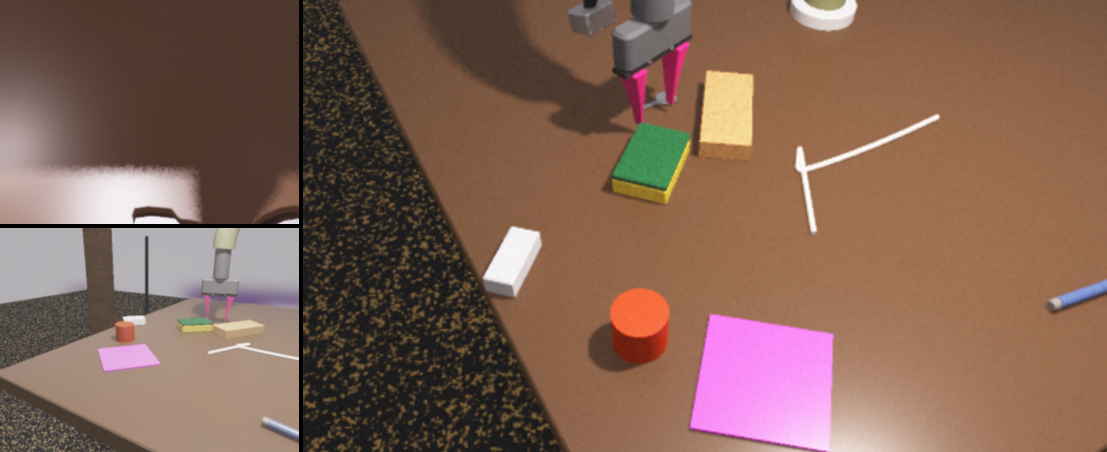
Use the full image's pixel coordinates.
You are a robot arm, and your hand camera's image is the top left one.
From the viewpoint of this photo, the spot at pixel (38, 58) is 8.8 cm away.
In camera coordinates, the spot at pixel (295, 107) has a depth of 9.9 cm.
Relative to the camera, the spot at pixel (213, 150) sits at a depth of 9.9 cm.
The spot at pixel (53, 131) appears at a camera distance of 9.2 cm.
